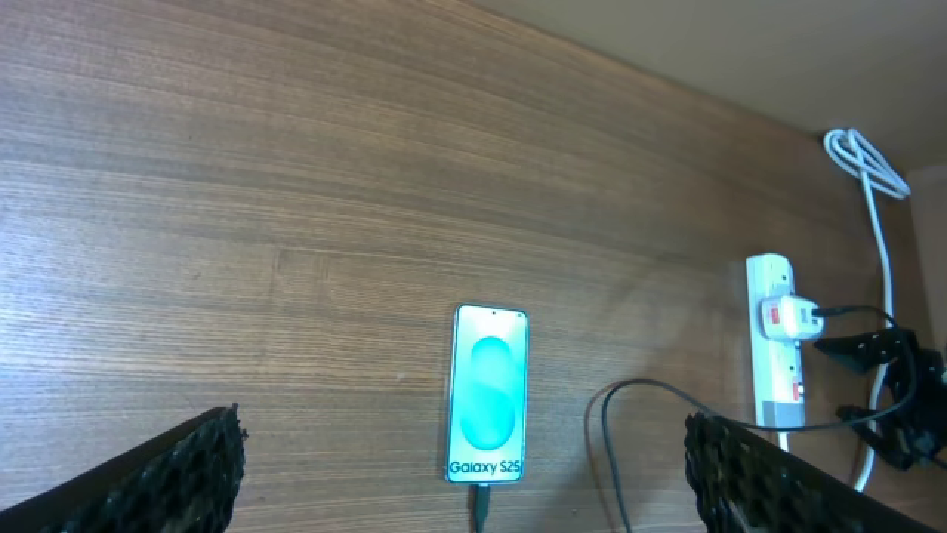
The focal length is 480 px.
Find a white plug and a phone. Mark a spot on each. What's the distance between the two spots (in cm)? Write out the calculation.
White plug: at (790, 323), depth ~ 52.2 cm
Phone: at (491, 327), depth ~ 42.1 cm
Offset across the image ~ 33.2 cm
Depth offset = 52.2 - 42.1 = 10.1 cm
Total distance = sqrt(offset across the image**2 + depth offset**2) = sqrt(33.2**2 + 10.1**2) = 34.7 cm
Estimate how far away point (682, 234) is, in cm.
55.2
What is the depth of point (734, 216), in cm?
59.7
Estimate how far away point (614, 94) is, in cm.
55.2
